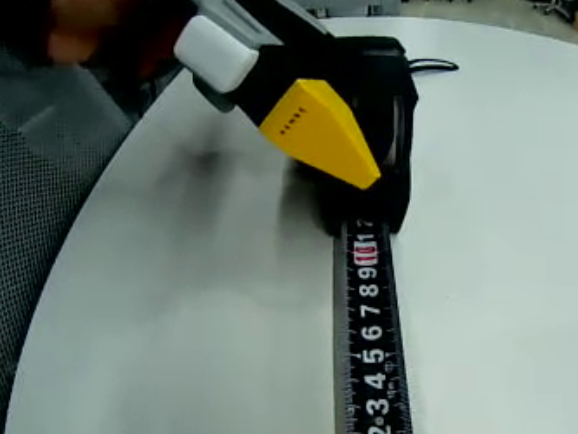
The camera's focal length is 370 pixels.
Input: distance the case at (375, 125) and the spot at (434, 407)
Answer in inches.
Output: 5
Input: Say the depth of the case at (375, 125). Answer in inches.
Output: 6
Input: I need to know which is nearer the camera, the spot at (446, 304) or the spot at (434, 407).
Output: spot at (434, 407)
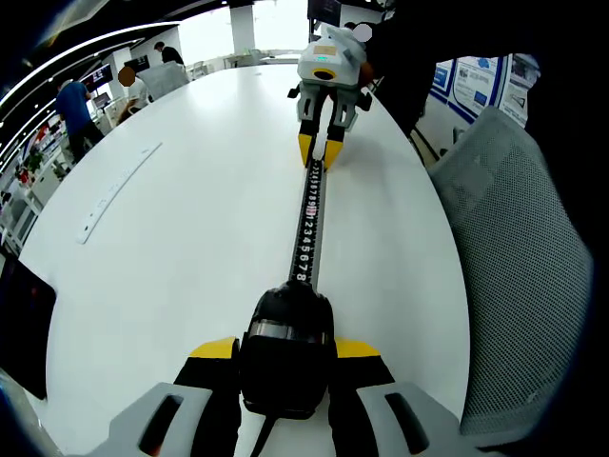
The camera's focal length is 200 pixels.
Input: distance the case at (285, 350) and the spot at (349, 120)
Answer in inches.
Output: 11
Input: Say the depth of the case at (285, 350). Answer in inches.
Output: 3
Input: I need to know which is nearer the camera, the spot at (358, 286) or the spot at (285, 69).
Output: spot at (358, 286)
